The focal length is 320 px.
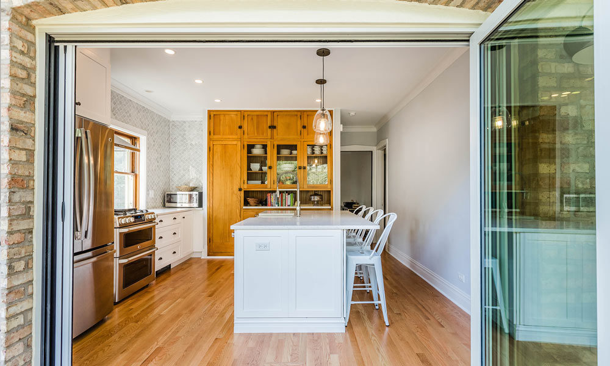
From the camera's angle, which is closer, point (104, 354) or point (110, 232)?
point (104, 354)

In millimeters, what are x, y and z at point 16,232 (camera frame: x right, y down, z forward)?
(-1439, 248, 1577)

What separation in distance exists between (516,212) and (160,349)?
7.86 ft

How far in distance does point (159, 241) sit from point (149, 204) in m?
0.94

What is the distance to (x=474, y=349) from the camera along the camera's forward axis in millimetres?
1581

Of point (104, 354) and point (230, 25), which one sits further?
point (104, 354)

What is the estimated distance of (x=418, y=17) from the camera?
64.1 inches

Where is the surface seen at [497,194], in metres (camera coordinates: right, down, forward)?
(0.88, 0.05, 1.45)

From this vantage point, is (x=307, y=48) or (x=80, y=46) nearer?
(x=80, y=46)

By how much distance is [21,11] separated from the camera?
1571 millimetres

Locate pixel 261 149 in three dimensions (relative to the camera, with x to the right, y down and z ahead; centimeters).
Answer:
(-75, -57, 545)

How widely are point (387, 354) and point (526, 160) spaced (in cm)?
161

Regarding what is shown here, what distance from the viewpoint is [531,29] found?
1.23m

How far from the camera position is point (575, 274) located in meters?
1.04

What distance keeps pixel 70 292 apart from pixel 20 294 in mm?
213

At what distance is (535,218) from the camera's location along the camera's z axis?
4.00 feet

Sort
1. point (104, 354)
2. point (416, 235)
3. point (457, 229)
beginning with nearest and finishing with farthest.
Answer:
point (104, 354), point (457, 229), point (416, 235)

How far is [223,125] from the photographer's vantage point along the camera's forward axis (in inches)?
214

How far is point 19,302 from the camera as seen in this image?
5.19 ft

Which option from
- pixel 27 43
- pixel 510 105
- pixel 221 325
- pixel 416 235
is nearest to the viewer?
pixel 510 105

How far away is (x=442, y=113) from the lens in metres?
3.57

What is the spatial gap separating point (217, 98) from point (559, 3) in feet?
14.5

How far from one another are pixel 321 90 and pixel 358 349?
10.7 feet
